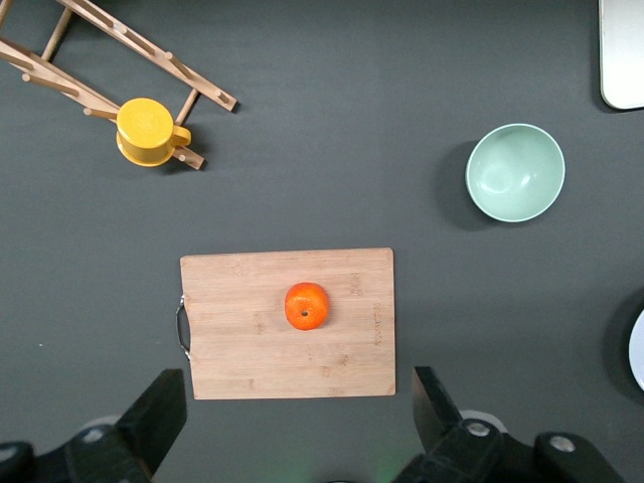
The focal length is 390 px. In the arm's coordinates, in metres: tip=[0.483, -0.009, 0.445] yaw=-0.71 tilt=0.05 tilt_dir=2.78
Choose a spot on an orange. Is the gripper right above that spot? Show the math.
Orange: at (307, 299)
Spot straight below the gripper: (331, 256)
Gap right in the image ≈ -0.033 m
Gap up in the image ≈ -0.054 m
Image right, in the arm's axes = (cos(yaw), sin(yaw)) = (cos(-0.71), sin(-0.71)) = (0.758, -0.652)
Image up, in the arm's axes = (-sin(yaw), cos(yaw)) = (0.652, 0.758)
Move = gap right × image right + gap up × image up = -0.033 × (0.758, -0.652) + (-0.054) × (0.652, 0.758) = (-0.060, -0.019) m
Goal = tip + move = (0.483, -0.009) + (-0.060, -0.019) = (0.423, -0.028) m
Distance to move = √((-0.060)² + (-0.019)²) = 0.063 m
Lined up (within 0.02 m)? 0.063 ≥ 0.02, so no
